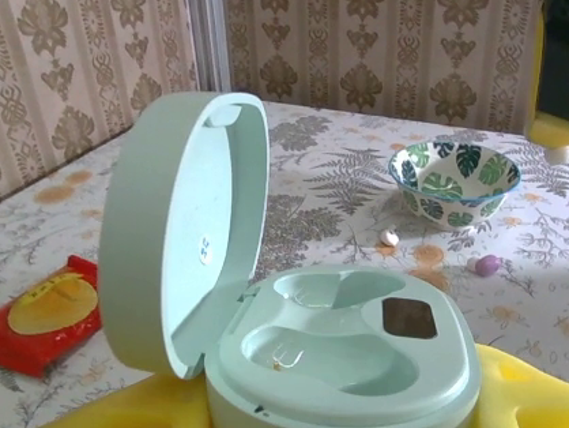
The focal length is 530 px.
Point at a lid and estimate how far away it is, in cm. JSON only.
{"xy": [179, 297], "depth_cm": 7.9}
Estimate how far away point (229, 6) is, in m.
0.84
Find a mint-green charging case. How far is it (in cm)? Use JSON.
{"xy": [342, 368], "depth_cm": 7.2}
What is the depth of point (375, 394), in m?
0.07
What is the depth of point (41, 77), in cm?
60.0
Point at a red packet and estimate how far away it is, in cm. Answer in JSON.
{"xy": [52, 318], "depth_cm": 38.1}
